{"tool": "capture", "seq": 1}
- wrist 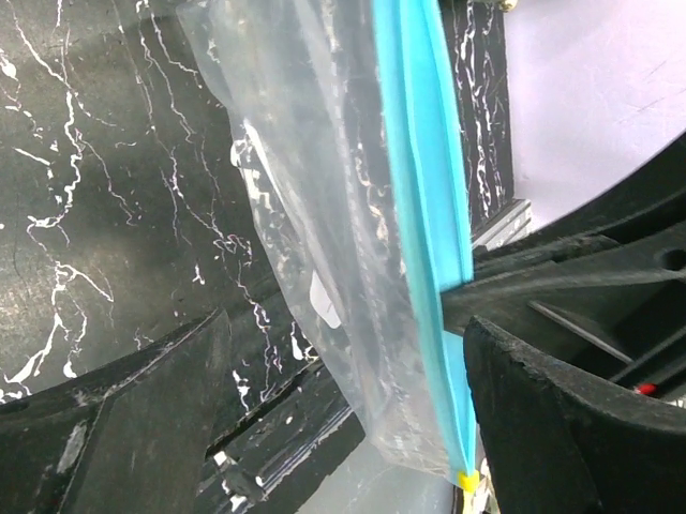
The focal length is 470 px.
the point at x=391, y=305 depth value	0.159 m
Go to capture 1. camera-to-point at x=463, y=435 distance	0.189 m
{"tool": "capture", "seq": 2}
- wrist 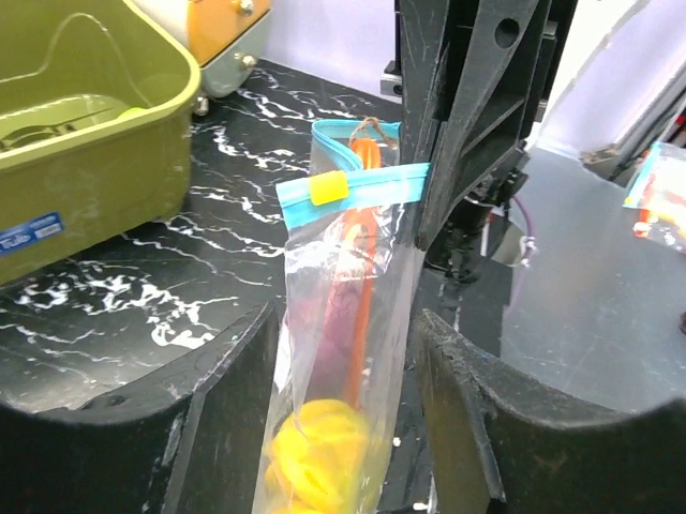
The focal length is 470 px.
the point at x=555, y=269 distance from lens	0.616 m
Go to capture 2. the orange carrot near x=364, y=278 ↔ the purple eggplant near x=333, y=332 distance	0.023 m
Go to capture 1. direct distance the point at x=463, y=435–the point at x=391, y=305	0.072 m
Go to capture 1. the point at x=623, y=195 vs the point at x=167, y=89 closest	the point at x=623, y=195
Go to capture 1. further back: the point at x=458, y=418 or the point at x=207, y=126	the point at x=207, y=126
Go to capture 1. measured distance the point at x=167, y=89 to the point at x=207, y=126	0.036 m
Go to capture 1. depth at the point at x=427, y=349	0.163 m
